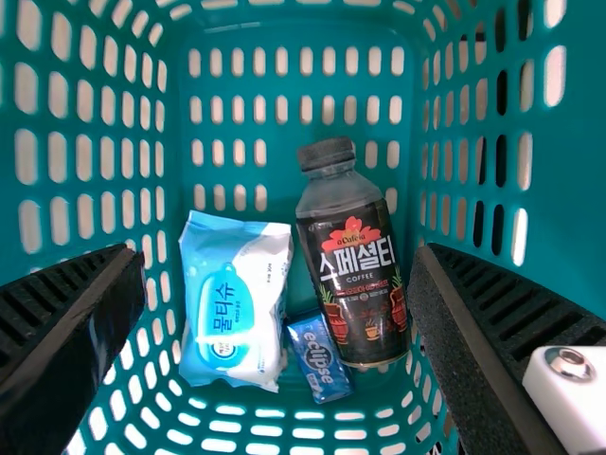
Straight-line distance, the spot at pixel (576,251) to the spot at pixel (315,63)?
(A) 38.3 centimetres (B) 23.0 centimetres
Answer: B
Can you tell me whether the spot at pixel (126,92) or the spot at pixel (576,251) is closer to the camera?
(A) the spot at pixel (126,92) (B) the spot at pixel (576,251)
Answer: B
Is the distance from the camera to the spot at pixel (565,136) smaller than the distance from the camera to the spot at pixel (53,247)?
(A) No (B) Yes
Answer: B
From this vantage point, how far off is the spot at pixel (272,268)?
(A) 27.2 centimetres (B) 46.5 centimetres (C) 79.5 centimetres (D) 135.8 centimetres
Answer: A
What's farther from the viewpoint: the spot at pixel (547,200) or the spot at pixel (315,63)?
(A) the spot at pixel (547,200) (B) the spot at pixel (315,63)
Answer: B
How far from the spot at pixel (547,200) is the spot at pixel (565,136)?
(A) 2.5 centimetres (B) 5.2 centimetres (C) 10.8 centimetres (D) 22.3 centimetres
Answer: A
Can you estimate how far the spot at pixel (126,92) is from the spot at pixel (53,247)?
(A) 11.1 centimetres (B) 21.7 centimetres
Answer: A
